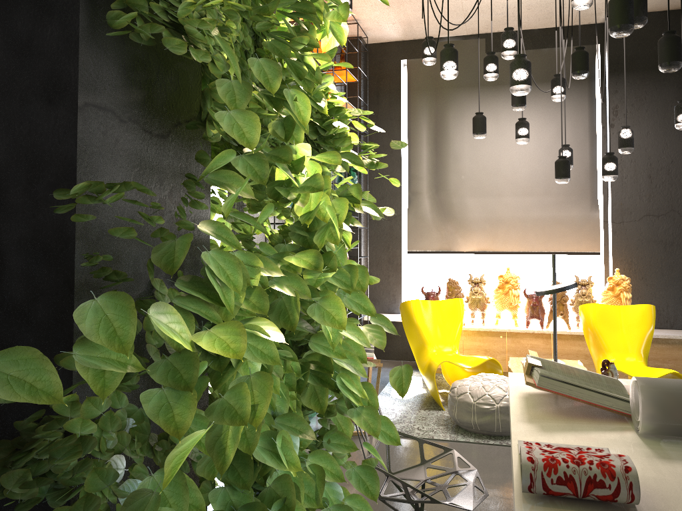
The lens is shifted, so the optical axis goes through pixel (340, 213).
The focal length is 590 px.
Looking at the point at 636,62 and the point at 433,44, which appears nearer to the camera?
the point at 433,44

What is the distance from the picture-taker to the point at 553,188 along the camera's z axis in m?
6.77

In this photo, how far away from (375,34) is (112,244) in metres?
6.45

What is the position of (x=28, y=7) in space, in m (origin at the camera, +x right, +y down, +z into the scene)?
(-0.56, -0.37, 1.05)

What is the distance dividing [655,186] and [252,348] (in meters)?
6.50

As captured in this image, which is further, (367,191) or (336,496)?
(367,191)

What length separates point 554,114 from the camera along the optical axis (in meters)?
6.80

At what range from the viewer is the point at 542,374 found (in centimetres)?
223

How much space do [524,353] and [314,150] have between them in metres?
5.34

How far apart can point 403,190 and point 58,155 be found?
6504 millimetres

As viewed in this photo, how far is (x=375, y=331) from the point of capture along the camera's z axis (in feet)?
3.97

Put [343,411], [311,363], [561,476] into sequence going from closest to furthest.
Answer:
[311,363], [343,411], [561,476]

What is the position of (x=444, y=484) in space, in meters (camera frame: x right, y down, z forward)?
(0.44, 1.15, 2.50)

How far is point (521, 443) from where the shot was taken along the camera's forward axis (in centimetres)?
192

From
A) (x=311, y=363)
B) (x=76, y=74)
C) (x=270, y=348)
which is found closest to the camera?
(x=270, y=348)

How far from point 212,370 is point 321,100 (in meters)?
0.71

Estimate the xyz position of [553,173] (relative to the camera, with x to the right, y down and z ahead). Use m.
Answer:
(2.45, -0.46, 6.78)

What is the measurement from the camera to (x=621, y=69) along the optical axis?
21.1ft

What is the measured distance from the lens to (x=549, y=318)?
6.14 m

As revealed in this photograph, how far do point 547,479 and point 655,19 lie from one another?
6289 millimetres

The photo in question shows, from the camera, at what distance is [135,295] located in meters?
1.17

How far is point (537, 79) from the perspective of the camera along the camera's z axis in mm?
6870

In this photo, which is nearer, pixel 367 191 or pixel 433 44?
pixel 367 191
